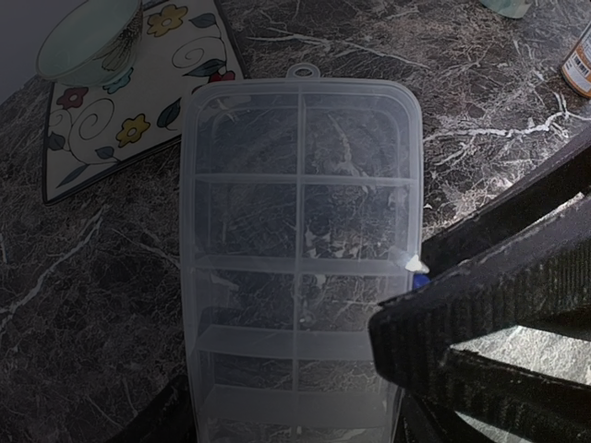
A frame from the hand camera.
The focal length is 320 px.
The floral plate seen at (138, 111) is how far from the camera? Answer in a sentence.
It's 24.6 centimeters away.

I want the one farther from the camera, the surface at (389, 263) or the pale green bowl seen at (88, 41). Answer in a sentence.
The pale green bowl seen at (88, 41) is the more distant one.

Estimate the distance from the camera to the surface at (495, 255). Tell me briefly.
Looks like 4.4 centimeters.

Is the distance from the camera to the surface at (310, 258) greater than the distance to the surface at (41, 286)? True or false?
False.

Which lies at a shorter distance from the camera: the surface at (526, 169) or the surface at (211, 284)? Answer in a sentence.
The surface at (211, 284) is closer to the camera.

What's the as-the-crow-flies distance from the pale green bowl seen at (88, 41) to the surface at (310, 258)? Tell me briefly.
32.7 centimeters

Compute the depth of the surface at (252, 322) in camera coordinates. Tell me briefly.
8.6 centimeters.

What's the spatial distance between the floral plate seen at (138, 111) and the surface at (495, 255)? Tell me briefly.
About 28.0 centimeters, straight-line.

